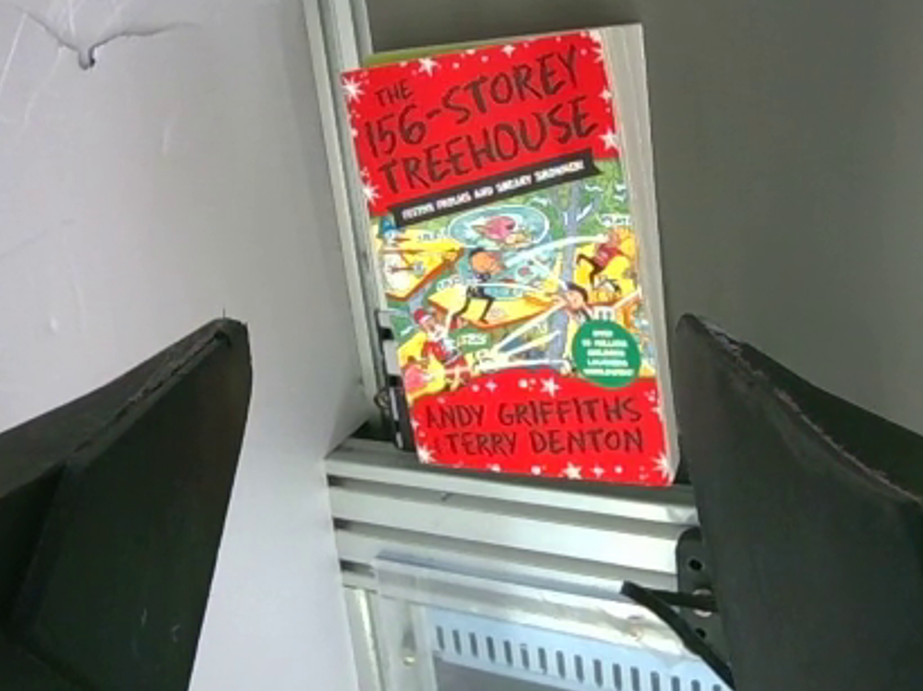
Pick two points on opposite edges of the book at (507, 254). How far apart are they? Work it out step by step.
Physical size ≈ 19.8 cm
Endpoints: (489, 42), (526, 473)
Size in the image = √((526 - 489)² + (473 - 42)²) = 433 px
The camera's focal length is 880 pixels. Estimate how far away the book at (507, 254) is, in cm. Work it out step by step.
Distance from the camera = focal length × physical size / size in the image = 880 × 19.8 / 433 = 40.2 cm
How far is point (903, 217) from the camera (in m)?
0.36
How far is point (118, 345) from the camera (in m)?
0.40
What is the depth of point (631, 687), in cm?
48.1
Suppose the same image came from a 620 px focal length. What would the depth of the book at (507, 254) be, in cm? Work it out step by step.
Distance from the camera = focal length × physical size / size in the image = 620 × 19.8 / 433 = 28.4 cm
